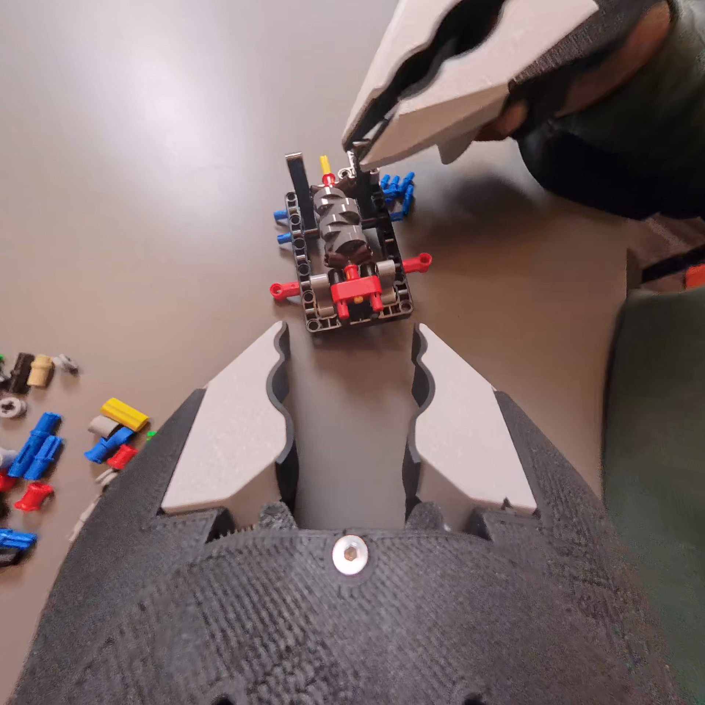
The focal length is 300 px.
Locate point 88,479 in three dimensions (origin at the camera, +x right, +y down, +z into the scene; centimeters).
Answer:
(-10.7, 5.2, 12.0)

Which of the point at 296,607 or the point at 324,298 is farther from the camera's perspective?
the point at 324,298

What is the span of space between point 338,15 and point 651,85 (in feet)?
0.759

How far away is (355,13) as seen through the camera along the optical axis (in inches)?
9.59

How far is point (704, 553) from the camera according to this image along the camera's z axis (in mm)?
150

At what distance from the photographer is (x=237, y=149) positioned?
0.179 m

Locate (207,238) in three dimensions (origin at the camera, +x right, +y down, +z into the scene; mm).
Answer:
(-78, -62, 160)

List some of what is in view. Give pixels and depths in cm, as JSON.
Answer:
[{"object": "partly built lego model", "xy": [345, 263], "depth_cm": 13.7}]

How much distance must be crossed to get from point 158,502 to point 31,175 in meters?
0.178

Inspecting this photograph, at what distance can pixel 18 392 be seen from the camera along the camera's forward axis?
0.118 meters

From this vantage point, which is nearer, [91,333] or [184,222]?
[91,333]

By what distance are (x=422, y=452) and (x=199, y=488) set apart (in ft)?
0.168

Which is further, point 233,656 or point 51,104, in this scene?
point 51,104

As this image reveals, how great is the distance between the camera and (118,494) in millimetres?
62

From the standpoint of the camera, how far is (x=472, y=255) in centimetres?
22.0

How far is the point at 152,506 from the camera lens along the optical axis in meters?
0.061

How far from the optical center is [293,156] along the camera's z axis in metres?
0.138

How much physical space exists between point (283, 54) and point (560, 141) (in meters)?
0.240
